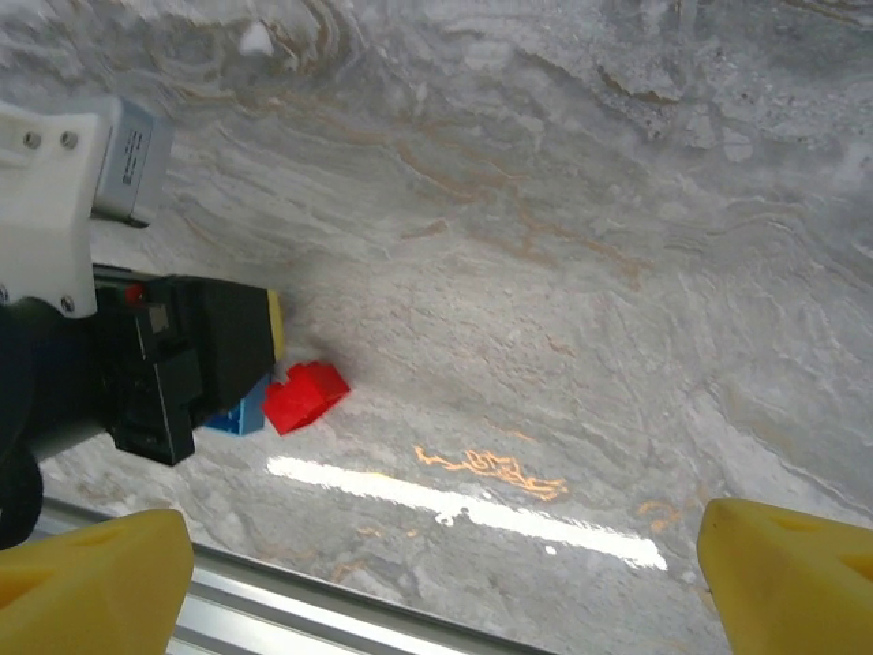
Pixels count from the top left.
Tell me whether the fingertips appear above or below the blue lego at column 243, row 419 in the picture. In the picture, the fingertips are below the blue lego at column 243, row 419.
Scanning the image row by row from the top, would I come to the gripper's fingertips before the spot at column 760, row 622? Yes.
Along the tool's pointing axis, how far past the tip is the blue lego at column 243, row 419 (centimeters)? Estimated 15.7cm.
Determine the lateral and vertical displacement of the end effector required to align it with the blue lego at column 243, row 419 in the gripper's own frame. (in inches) It's 3.9in to the left and 3.4in down in the gripper's frame.
